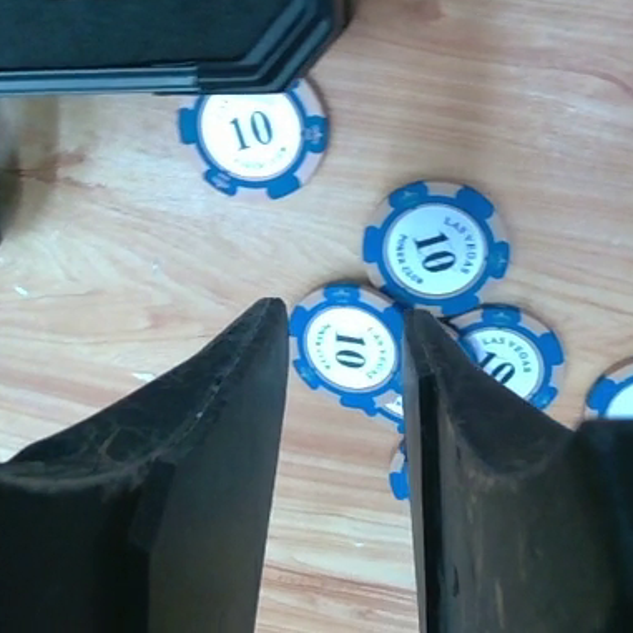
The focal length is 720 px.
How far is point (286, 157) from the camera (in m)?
0.189
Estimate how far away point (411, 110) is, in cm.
18.4
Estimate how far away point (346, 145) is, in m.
0.189
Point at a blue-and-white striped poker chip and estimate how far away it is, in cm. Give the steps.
Pixel: (256, 133)
Endpoints: (196, 153), (328, 133)
Span in the image = √((328 - 196)² + (153 - 133)²) = 134 px
Actual span ≈ 3.7 cm
Distance = focal length × actual span / span in the image = 720 × 3.7 / 134 = 19.9 cm
